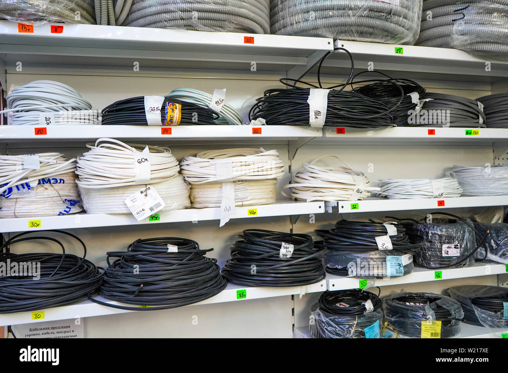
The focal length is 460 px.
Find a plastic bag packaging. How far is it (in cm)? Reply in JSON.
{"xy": [423, 311], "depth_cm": 147.3}
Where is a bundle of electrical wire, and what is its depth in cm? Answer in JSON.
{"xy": [160, 274], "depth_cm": 122.6}
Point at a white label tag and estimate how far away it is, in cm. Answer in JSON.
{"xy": [145, 203], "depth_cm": 120.2}
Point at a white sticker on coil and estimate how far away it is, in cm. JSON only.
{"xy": [317, 106], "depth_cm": 129.5}
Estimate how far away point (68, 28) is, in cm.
117.7
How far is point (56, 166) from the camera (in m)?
1.229
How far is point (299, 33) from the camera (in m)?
1.366
